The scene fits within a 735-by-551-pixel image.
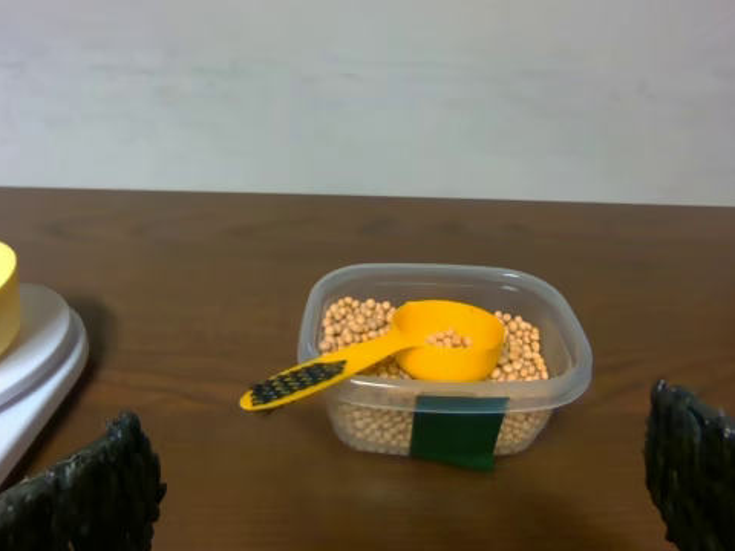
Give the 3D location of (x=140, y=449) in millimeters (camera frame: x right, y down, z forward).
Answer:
(-43, 33, 95)

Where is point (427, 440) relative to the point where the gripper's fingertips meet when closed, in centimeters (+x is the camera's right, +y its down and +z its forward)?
(3.1, 5.6, 17.7)

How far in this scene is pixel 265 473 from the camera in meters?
0.28

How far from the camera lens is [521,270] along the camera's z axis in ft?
1.57

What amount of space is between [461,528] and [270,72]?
19.05 inches

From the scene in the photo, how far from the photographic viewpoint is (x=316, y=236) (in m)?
0.53

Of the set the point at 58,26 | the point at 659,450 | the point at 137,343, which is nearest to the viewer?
the point at 659,450

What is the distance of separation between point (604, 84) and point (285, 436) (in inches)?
20.08

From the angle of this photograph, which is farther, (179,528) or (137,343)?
(137,343)

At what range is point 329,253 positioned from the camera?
495 millimetres

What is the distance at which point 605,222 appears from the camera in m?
0.58

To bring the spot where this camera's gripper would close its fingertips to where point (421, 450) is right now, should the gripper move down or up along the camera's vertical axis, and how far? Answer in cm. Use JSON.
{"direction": "down", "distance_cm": 6.5}

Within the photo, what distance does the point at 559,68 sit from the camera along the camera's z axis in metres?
0.54

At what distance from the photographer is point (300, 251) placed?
497 mm

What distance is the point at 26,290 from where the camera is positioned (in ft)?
1.18

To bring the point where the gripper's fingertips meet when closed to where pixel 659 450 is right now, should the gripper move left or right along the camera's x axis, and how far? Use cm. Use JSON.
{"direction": "right", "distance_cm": 4.8}

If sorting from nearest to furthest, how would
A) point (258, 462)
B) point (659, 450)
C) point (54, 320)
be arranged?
point (659, 450) → point (258, 462) → point (54, 320)

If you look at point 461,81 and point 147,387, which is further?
point 461,81

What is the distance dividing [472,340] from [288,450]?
0.13 meters

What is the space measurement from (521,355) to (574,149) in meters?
0.38

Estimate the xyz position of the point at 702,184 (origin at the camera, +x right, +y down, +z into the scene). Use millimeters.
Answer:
(423, -115, 609)

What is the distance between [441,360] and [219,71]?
43.9cm

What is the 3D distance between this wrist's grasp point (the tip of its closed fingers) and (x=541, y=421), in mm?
197

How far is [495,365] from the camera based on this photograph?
280mm

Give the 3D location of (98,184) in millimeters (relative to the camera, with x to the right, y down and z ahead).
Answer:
(-326, -111, 611)

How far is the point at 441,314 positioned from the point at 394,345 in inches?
2.57

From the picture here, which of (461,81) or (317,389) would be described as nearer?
(317,389)
